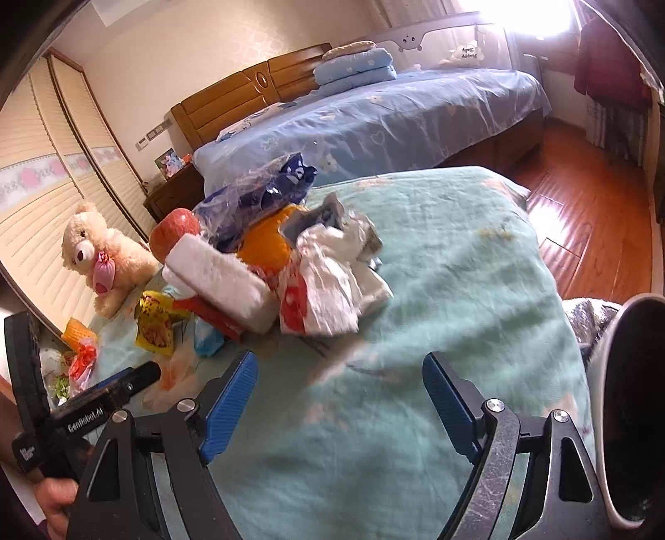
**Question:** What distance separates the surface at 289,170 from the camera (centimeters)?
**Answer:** 17.2 cm

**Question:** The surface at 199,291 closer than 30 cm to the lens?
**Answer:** yes

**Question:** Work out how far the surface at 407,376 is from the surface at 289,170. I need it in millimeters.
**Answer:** 160 mm

